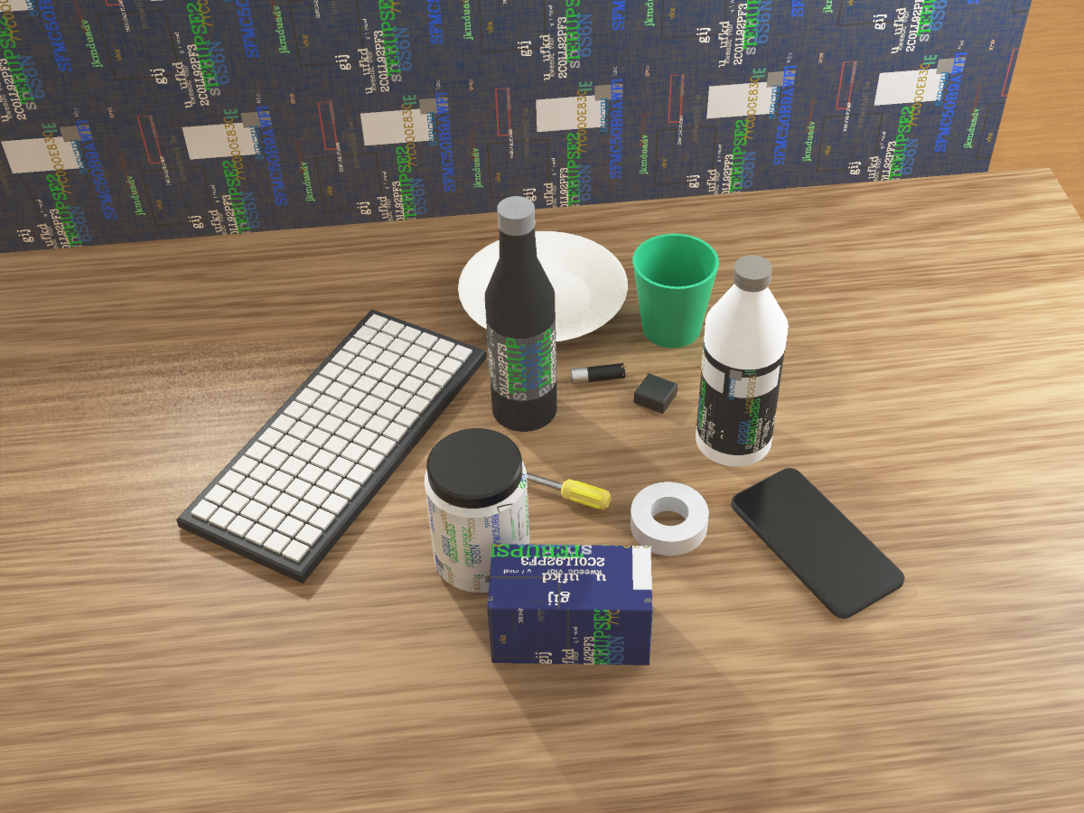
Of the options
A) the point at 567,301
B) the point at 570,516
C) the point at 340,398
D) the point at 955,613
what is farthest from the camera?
the point at 567,301

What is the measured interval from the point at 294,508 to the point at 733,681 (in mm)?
394

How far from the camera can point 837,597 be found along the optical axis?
1104mm

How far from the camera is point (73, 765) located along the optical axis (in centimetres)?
102.3

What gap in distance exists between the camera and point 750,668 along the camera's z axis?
106.9cm

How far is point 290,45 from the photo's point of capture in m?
1.49

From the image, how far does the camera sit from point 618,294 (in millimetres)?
1349

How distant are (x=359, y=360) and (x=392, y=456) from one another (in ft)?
0.41

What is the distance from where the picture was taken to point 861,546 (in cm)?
113.9

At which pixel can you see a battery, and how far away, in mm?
[597,373], 1283 mm

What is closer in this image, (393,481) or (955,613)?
(955,613)

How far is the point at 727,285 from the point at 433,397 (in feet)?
1.09

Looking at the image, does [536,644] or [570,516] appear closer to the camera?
[536,644]

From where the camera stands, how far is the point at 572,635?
3.434ft

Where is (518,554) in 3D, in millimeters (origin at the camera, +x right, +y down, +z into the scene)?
(-18, 114, 1061)

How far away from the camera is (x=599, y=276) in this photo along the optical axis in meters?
1.38

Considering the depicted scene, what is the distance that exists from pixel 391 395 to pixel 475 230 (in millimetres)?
266

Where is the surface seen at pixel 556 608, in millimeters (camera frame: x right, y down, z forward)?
(10, 150, 1024)
